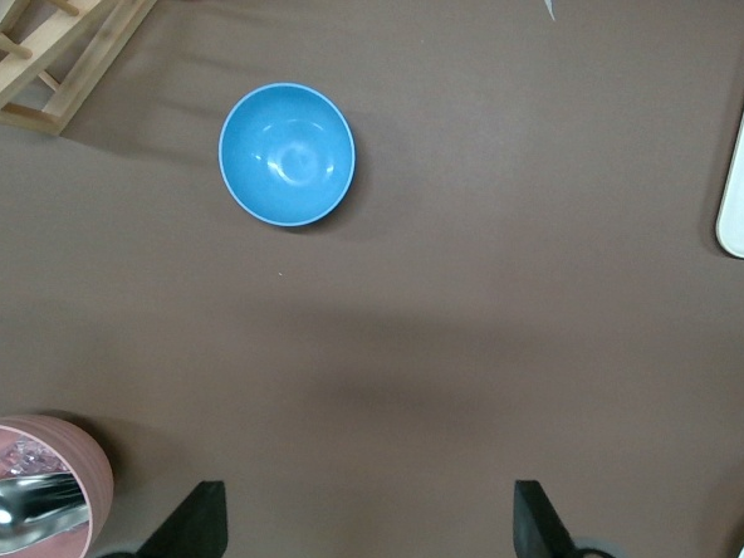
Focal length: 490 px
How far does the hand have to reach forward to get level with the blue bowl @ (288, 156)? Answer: Roughly 14.4 inches ahead of the tips.
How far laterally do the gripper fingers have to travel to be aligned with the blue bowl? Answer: Should be 4.3 inches left.
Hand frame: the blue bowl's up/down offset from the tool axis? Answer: Around 7.5 inches up, I think.
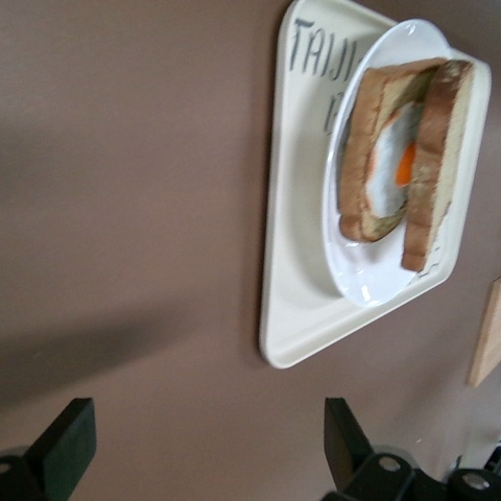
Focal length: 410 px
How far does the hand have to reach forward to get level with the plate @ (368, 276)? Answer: Roughly 8.1 inches ahead of the tips.
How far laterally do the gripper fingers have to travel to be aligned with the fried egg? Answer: Should be 4.9 inches right.
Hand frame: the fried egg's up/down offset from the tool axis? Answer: Around 4.4 inches up, I think.
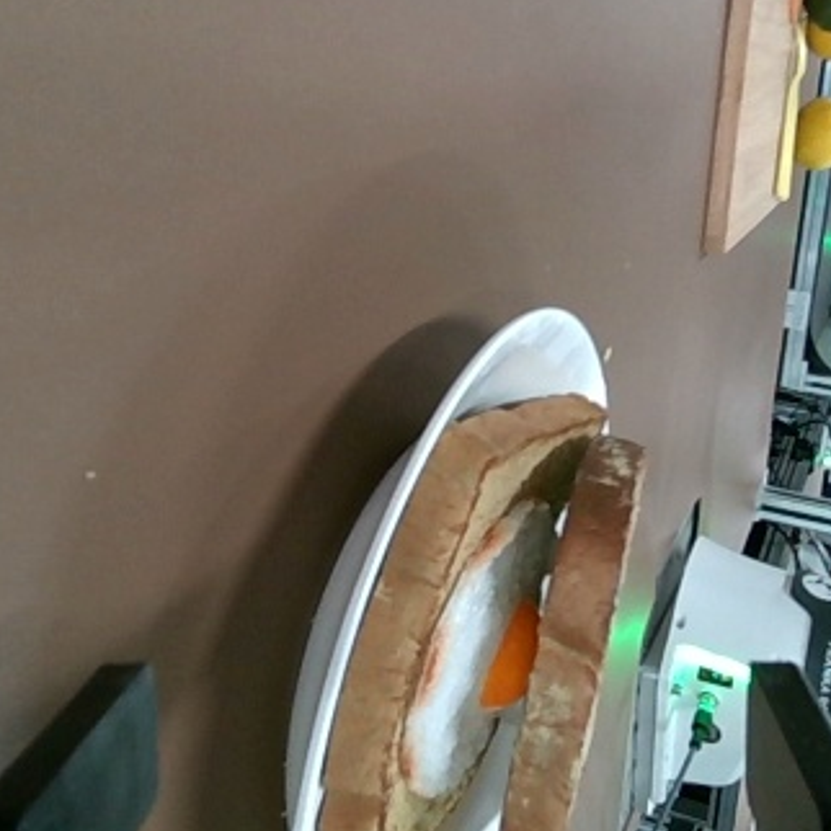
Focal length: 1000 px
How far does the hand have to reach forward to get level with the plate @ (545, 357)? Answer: Roughly 6.1 inches ahead of the tips.
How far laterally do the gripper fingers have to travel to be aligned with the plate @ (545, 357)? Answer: Should be 0.8 inches right.
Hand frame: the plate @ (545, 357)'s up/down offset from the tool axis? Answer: Around 1.3 inches up, I think.
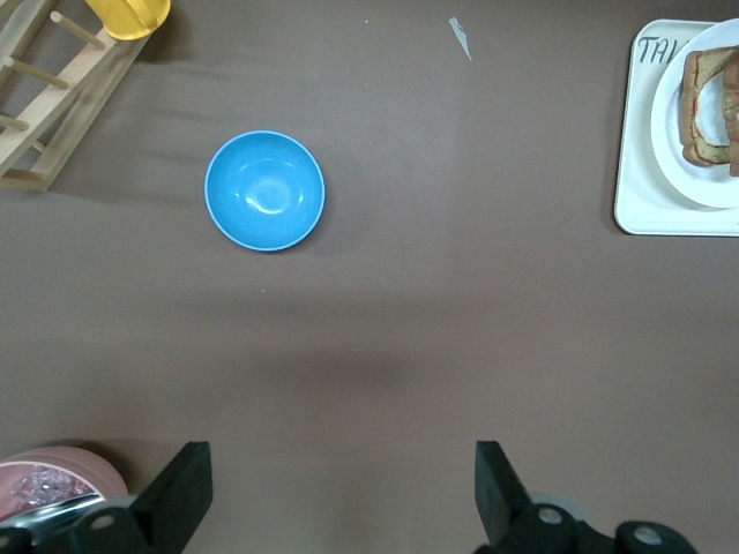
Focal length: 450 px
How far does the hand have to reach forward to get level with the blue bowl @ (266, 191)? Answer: Roughly 15.6 inches ahead of the tips.
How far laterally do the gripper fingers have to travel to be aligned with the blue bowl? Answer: Should be 4.8 inches left.
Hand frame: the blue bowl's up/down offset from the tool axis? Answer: Around 5.5 inches up, I think.
